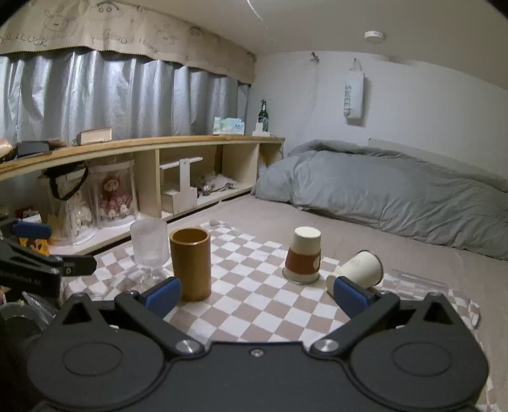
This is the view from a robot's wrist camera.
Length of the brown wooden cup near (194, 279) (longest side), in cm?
13.4cm
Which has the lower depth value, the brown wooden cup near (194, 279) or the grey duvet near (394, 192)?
The brown wooden cup
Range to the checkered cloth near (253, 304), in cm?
41.3cm
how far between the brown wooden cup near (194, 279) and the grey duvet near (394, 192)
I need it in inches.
39.4in
